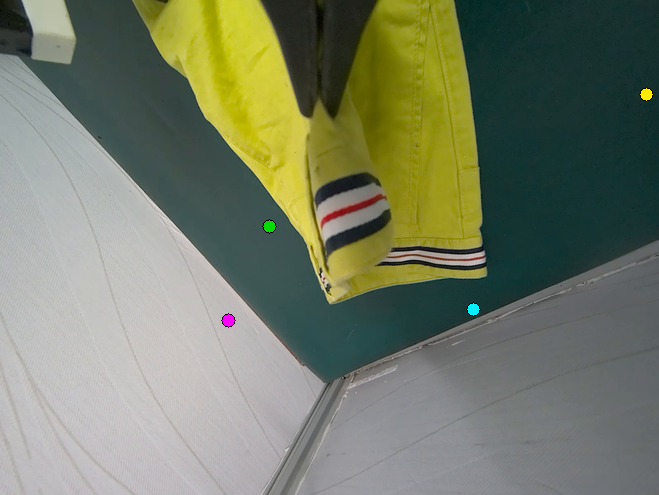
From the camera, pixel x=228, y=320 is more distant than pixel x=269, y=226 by 0.101 metres.
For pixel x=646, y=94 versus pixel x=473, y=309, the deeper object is pixel x=473, y=309.
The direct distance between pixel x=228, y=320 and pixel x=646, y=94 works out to 0.515 metres.
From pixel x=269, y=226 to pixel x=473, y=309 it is 0.259 metres.
